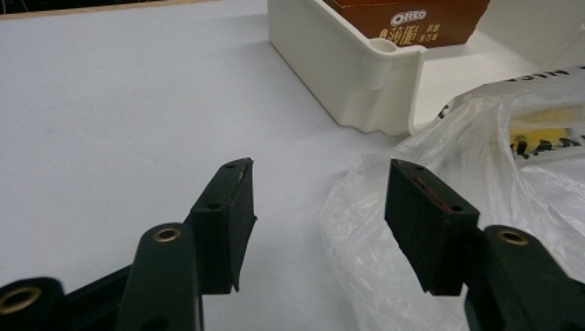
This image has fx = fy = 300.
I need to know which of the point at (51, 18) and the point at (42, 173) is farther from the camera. the point at (51, 18)
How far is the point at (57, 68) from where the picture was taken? 250mm
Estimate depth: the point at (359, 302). 158mm
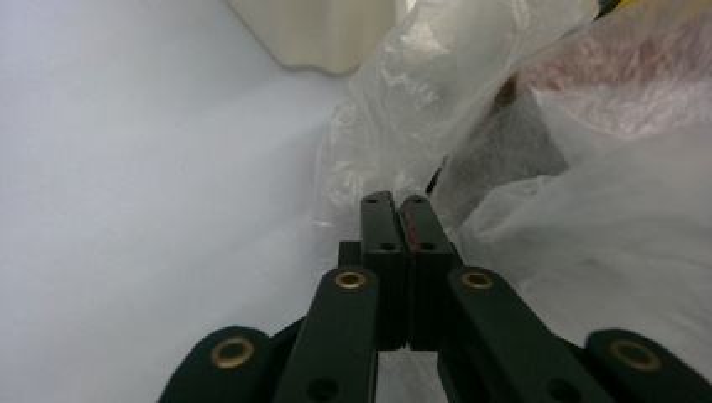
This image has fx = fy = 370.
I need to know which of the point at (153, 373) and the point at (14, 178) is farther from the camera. the point at (14, 178)
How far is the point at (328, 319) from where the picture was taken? 63mm
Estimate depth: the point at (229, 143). 136mm
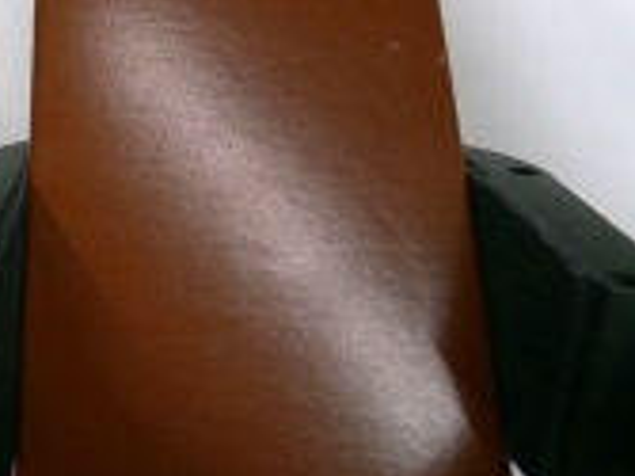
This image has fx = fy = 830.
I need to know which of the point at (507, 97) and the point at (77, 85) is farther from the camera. the point at (507, 97)
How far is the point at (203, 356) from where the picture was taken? 86mm
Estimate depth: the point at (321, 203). 93mm
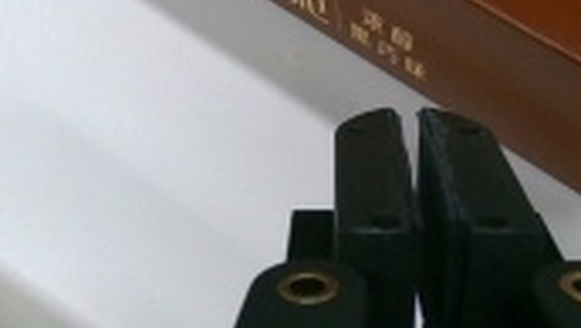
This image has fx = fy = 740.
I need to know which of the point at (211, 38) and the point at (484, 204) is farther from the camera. the point at (211, 38)
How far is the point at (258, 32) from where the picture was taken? 221mm
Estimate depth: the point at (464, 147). 93mm
